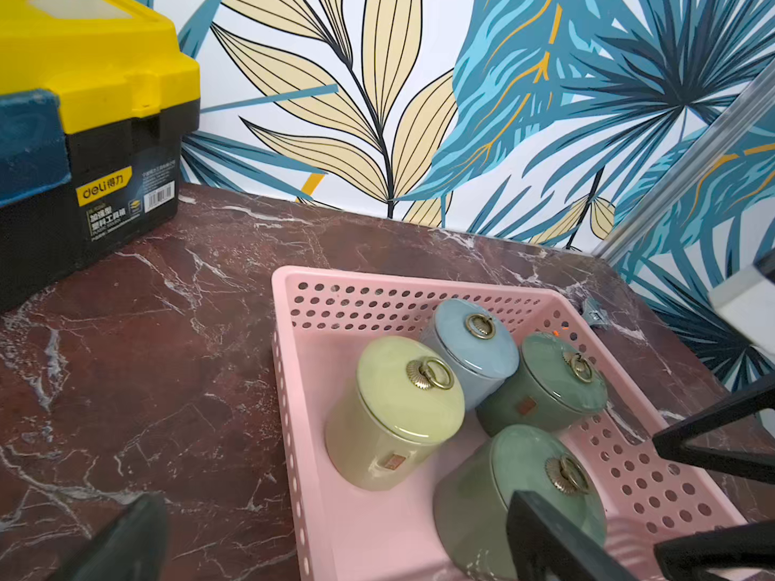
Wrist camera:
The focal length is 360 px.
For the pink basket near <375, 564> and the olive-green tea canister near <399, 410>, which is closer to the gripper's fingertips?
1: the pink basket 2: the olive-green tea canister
2
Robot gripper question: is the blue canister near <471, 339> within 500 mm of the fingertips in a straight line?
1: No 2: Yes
2
